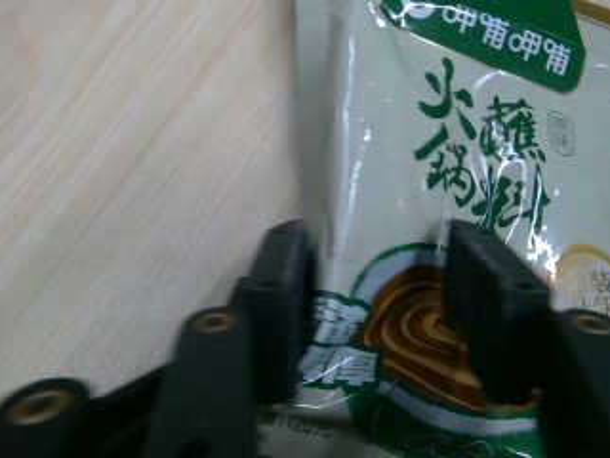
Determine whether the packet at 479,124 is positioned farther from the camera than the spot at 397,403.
yes
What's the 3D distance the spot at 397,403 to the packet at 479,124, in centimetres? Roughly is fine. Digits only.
8
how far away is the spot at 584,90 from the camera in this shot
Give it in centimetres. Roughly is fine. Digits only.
12
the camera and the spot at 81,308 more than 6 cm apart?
yes
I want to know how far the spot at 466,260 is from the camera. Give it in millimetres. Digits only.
83
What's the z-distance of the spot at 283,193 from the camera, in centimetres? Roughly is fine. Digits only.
12
